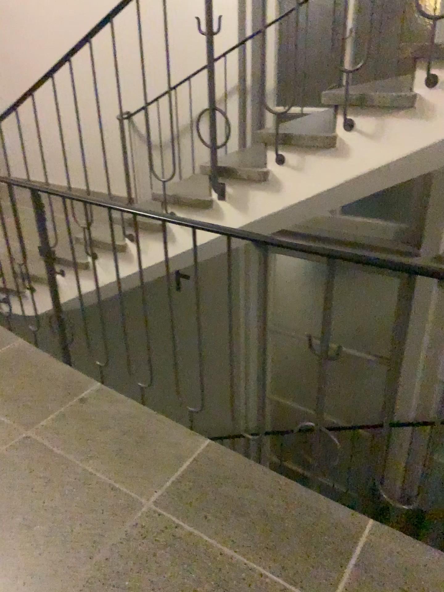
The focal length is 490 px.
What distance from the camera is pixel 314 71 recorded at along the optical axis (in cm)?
358

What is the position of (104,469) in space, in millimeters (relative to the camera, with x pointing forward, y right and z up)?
(1870, -443, -681)

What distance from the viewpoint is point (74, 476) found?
184cm

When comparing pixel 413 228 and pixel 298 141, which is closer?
pixel 298 141

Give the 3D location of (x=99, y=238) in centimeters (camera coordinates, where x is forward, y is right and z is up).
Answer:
(281, -69, 29)

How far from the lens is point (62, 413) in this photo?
2.16 meters

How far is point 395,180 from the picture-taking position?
2.16 meters

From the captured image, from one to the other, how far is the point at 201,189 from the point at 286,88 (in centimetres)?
145

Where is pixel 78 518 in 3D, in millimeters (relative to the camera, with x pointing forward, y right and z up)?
(1677, -483, -775)

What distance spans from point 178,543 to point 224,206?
1460mm

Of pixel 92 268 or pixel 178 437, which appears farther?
pixel 92 268

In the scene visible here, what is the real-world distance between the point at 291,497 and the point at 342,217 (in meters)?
2.91

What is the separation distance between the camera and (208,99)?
7.84ft

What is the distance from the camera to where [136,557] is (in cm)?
154

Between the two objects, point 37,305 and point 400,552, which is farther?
point 37,305

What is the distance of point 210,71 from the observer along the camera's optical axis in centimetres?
282

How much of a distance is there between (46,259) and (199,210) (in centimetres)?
78

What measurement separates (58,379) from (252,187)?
1308mm

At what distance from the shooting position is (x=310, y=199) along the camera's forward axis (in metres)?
2.22

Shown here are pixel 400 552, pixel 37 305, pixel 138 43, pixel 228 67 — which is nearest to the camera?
pixel 400 552

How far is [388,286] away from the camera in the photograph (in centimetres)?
428

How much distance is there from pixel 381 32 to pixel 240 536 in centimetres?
316

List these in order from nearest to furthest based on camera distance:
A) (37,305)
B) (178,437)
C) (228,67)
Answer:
(178,437), (37,305), (228,67)
